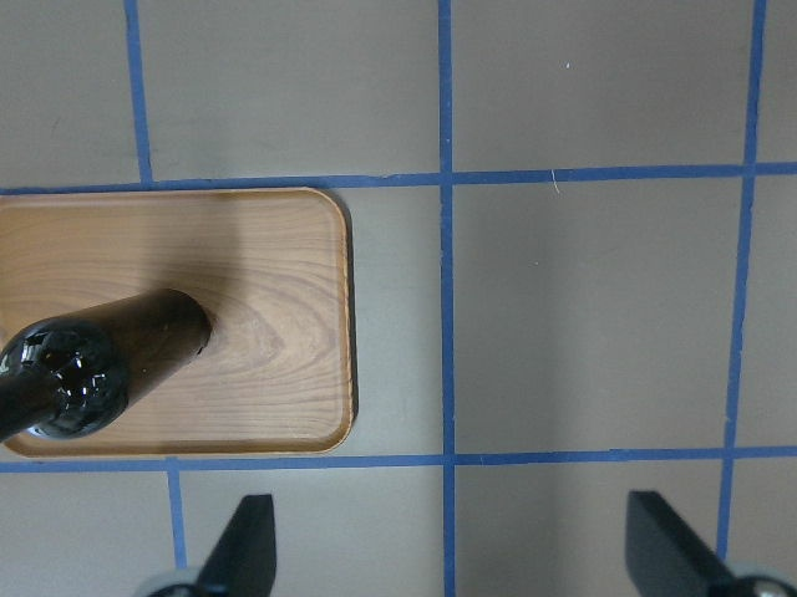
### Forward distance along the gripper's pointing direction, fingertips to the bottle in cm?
16.2

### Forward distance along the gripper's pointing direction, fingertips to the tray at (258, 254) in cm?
32.2

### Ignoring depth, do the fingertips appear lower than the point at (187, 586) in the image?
no

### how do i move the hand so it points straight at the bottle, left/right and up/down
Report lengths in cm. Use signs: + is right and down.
[-19.4, -0.3]

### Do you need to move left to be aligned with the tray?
yes

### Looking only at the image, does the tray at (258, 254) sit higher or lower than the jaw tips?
higher

